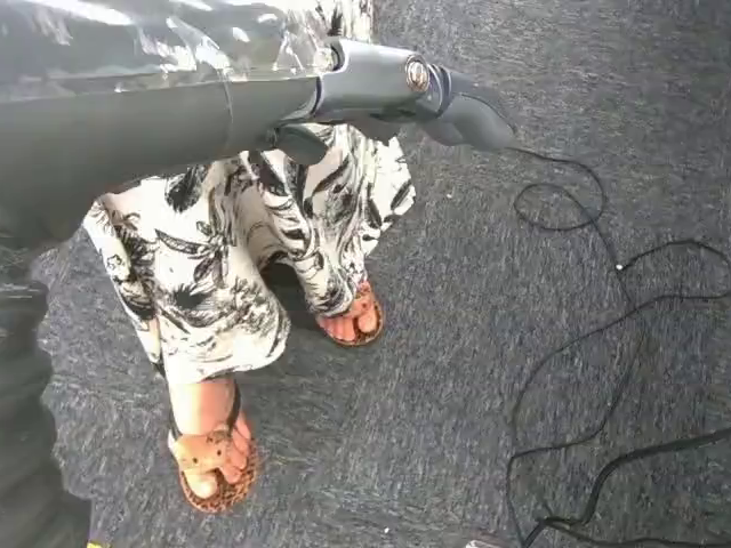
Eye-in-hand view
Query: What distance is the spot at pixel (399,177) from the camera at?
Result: 796 millimetres
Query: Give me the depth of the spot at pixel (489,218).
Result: 780 millimetres
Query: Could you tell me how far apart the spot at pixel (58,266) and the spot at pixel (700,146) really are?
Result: 1090 millimetres
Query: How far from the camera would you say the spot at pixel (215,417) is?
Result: 534 millimetres
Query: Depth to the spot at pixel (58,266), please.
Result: 814 millimetres
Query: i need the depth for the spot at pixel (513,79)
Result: 874 millimetres
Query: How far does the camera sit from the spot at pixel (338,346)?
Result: 726 millimetres
